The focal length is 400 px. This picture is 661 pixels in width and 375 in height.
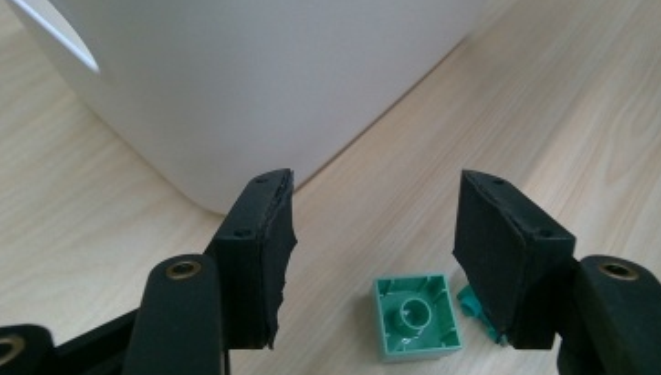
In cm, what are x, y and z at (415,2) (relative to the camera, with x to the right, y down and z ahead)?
(4.0, -8.6, 18.2)

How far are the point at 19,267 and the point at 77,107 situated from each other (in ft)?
0.33

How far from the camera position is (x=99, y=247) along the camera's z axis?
19.7 centimetres

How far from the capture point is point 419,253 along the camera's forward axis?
20.1 cm

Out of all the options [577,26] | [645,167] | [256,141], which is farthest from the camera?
[577,26]

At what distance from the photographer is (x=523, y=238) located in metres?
0.06

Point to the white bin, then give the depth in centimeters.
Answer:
(258,64), 12.8 centimeters

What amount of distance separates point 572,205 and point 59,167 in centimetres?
28.6

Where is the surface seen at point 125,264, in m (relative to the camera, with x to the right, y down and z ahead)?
(-0.098, 0.037, 0.193)

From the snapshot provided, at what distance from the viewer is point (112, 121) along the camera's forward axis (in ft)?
0.66

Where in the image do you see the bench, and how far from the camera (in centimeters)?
[596, 128], 25.1 centimeters

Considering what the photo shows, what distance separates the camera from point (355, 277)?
7.61 inches

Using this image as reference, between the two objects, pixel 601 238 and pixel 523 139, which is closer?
pixel 601 238

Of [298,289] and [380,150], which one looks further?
[380,150]

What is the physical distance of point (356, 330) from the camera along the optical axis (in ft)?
0.59

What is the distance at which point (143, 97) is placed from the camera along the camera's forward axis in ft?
0.44

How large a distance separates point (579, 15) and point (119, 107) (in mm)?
348

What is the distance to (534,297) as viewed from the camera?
6.4 cm

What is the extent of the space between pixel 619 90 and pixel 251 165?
0.878 feet

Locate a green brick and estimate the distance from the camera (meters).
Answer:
(419, 317), 0.169 meters
